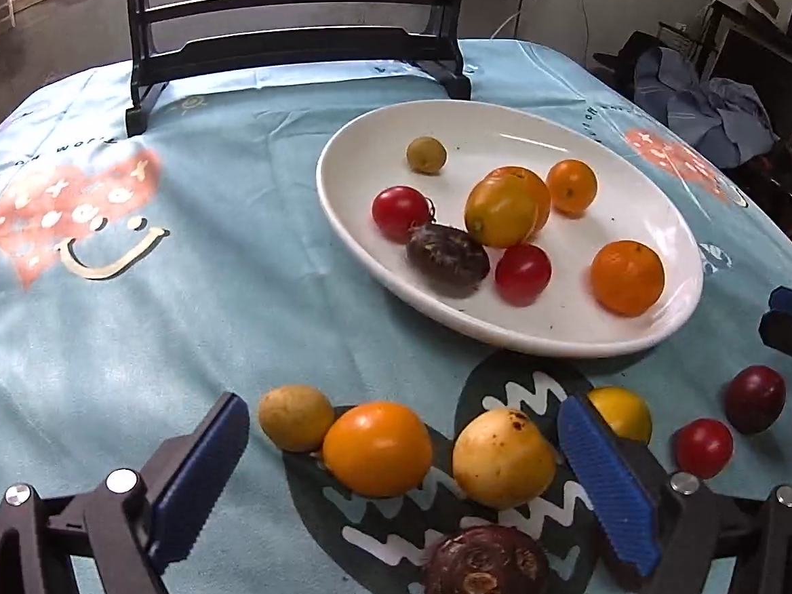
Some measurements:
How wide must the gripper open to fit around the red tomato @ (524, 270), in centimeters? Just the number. 2.7
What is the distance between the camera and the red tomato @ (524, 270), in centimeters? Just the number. 20.0
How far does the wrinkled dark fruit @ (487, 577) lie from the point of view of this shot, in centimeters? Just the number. 10.8
